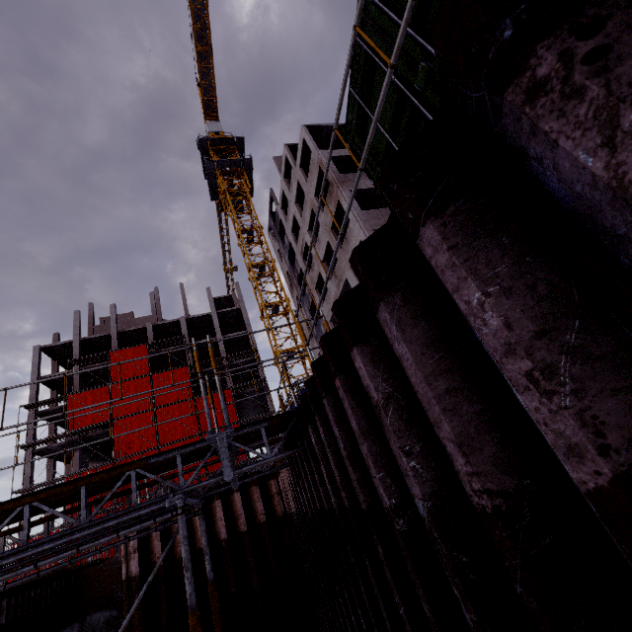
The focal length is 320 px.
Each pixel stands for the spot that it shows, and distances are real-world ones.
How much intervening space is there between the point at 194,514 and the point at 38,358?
43.3 m

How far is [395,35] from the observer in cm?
259

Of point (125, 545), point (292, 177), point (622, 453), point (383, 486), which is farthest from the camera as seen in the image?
point (292, 177)

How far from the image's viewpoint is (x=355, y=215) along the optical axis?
2125cm

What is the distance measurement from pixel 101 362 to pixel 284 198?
2890 centimetres

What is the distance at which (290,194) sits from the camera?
107 ft

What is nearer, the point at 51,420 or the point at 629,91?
the point at 629,91

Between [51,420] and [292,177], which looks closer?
[292,177]

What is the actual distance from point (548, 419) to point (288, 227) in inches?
1444

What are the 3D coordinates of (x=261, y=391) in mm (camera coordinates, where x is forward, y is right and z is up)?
(39750, -6894, -9503)

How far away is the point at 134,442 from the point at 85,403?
689 centimetres

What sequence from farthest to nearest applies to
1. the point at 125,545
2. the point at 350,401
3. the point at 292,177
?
the point at 292,177, the point at 125,545, the point at 350,401

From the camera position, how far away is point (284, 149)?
103ft

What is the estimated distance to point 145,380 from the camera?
3472cm

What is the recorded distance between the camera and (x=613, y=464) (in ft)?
2.39

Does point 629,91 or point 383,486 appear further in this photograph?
point 383,486

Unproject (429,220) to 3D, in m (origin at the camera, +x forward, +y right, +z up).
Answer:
(1.11, 0.40, 0.33)

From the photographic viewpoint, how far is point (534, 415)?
880 millimetres

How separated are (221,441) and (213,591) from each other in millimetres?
2192

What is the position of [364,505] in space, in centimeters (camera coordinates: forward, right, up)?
(239, 37, -143)

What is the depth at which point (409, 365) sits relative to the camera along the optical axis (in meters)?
1.42

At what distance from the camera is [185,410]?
33750 millimetres

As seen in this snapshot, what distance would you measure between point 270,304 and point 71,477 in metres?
24.2
